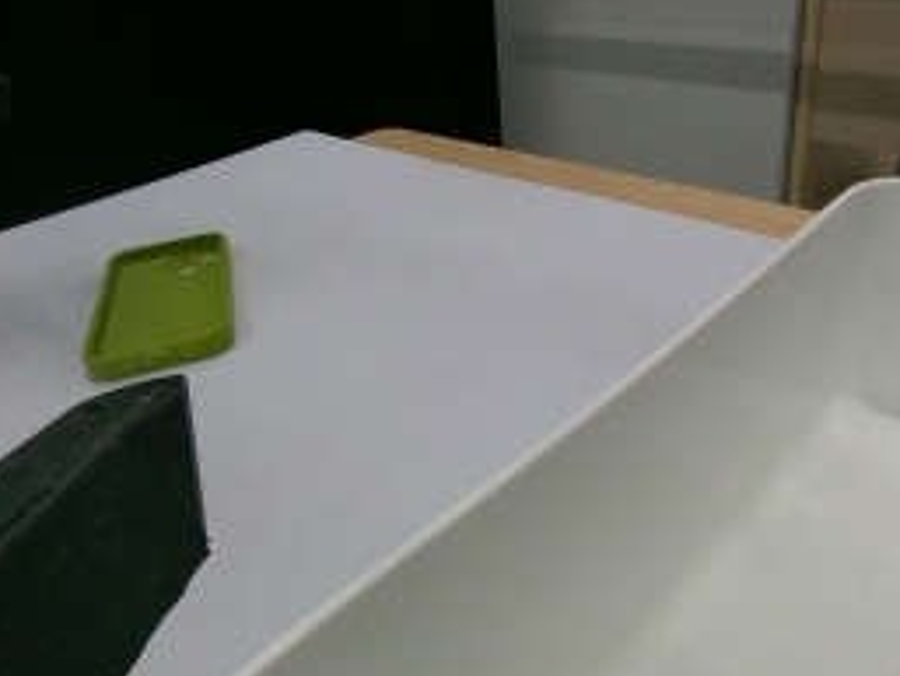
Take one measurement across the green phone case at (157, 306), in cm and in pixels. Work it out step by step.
Physical size ~ 7.7 cm
Opposite edges: (93, 323), (228, 289)
Size in pixels = sqrt((228 - 93)**2 + (323 - 289)**2) = 139 px
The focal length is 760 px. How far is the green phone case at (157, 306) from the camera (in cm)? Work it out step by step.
Distance from the camera = focal length * physical size / size in pixels = 760 * 7.7 / 139 = 42.1 cm
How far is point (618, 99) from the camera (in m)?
1.53
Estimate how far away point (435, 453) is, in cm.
30.9
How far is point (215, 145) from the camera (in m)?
1.12
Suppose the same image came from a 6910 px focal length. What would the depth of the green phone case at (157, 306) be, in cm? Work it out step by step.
Distance from the camera = focal length * physical size / size in pixels = 6910 * 7.7 / 139 = 382.8 cm
